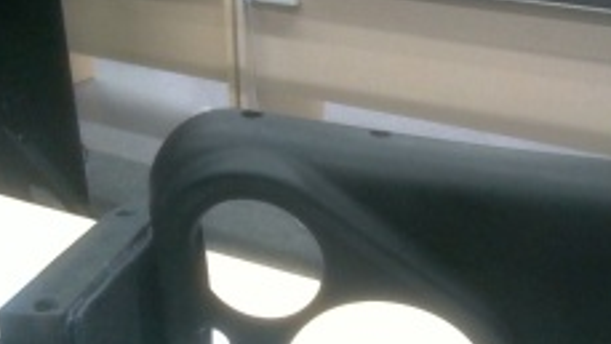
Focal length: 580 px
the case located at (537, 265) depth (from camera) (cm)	7
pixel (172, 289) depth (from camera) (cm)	9
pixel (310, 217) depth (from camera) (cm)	8
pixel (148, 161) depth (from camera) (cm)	205
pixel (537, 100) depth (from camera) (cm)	146
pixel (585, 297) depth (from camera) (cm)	7
